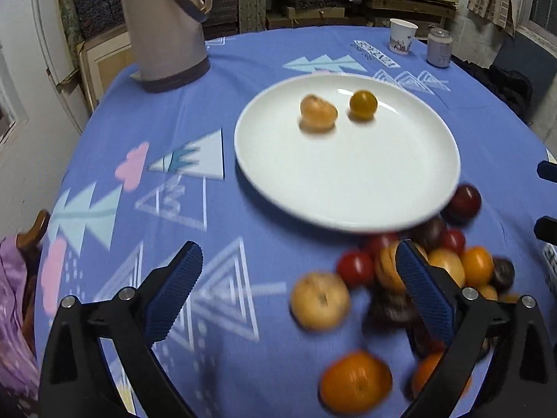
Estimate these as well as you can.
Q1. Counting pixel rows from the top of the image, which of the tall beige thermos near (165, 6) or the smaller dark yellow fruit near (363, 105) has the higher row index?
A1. the smaller dark yellow fruit

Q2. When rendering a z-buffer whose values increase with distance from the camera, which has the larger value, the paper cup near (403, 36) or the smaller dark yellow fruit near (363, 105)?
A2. the paper cup

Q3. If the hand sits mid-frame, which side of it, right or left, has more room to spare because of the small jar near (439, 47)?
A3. left

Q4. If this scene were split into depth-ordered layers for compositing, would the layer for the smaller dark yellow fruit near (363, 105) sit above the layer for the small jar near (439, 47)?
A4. yes

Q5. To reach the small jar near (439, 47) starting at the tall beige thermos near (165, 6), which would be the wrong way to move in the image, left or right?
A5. left

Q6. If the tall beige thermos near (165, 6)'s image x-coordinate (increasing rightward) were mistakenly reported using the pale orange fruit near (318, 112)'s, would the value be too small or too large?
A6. too large

